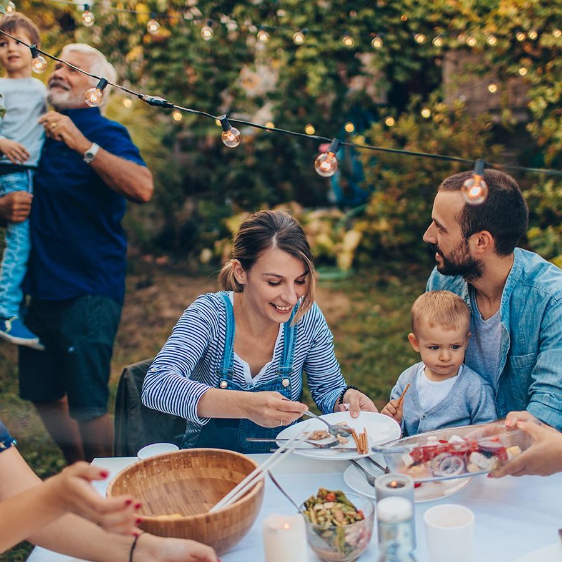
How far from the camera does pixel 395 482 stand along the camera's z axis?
52.7 inches

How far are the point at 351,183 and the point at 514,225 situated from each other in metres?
4.56

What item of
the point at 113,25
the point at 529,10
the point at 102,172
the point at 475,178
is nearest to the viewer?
the point at 475,178

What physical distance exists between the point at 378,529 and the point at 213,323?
37.7 inches

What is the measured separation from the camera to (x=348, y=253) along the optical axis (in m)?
6.00

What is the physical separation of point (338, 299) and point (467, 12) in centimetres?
246

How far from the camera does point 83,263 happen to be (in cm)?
276

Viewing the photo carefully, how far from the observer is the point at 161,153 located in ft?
20.9

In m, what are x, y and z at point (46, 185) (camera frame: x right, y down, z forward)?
(-0.97, -0.40, 2.79)

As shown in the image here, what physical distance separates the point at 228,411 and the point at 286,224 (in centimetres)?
62

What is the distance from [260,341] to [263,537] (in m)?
0.87

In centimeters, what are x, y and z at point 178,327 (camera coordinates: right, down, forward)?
(-32, 15, 211)

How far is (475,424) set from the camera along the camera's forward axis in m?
1.79

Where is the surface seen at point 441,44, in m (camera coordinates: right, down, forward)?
(1.34, -1.97, 5.64)

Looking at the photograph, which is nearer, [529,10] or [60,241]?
[60,241]

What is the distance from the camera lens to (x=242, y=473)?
4.94 ft

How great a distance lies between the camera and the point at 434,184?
571cm

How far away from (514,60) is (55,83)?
3.84 meters

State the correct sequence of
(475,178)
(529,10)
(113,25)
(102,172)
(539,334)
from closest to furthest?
(475,178) → (539,334) → (102,172) → (529,10) → (113,25)

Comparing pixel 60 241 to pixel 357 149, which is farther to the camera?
pixel 357 149

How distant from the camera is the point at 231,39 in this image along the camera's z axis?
20.2 feet

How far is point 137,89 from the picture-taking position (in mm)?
6266
